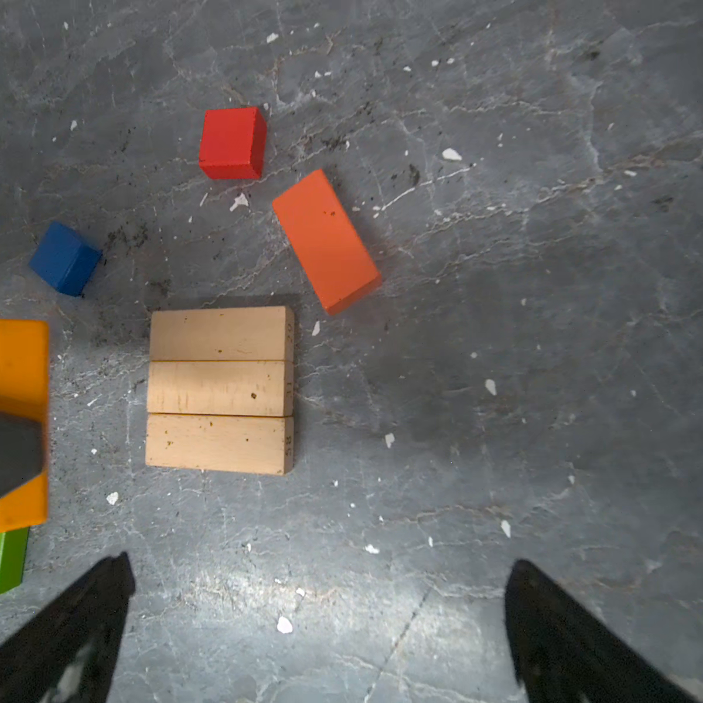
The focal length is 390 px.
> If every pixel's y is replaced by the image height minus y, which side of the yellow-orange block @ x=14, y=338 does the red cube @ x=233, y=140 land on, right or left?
Right.
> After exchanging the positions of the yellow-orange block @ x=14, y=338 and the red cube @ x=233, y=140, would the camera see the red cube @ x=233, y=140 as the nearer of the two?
Yes.
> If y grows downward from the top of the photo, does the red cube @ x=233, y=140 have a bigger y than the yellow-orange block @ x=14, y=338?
No.
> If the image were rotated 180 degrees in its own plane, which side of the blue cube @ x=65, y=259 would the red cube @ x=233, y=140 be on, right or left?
Left.
